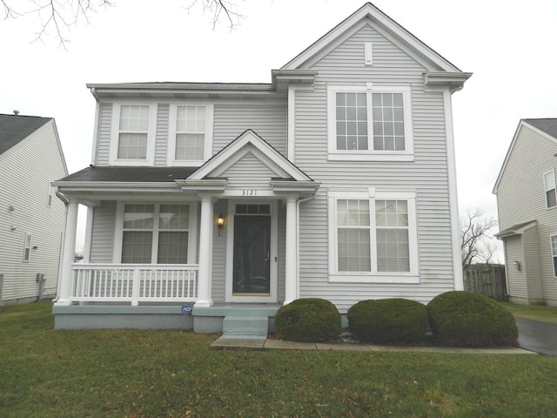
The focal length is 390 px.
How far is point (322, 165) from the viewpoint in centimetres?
970

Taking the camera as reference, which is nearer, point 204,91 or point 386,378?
point 386,378

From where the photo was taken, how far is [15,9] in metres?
4.44

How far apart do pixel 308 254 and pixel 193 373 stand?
15.0 ft

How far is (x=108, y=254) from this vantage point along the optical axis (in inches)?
401

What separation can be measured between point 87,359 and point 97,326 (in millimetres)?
2962

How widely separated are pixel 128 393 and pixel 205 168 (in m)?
5.12

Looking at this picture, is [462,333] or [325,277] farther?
[325,277]

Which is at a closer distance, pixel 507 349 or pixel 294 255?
pixel 507 349

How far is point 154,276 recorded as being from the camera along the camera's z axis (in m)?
9.38

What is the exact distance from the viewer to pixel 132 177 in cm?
951

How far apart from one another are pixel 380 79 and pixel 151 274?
757cm

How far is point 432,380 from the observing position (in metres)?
5.14

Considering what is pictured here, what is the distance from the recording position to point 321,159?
9727mm

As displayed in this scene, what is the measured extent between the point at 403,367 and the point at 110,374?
4207 millimetres

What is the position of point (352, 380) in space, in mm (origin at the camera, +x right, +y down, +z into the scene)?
(979, 2260, 5070)

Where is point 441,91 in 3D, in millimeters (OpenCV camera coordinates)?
(4245, -3068, 10031)

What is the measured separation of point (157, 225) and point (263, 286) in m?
3.26

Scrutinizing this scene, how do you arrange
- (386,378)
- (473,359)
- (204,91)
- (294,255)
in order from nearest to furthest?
(386,378) → (473,359) → (294,255) → (204,91)

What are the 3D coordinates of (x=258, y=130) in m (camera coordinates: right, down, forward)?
(-0.55, -2.22, 10.85)

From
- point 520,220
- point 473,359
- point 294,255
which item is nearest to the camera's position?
point 473,359

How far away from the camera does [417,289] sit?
30.3 feet

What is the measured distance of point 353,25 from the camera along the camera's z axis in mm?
10062
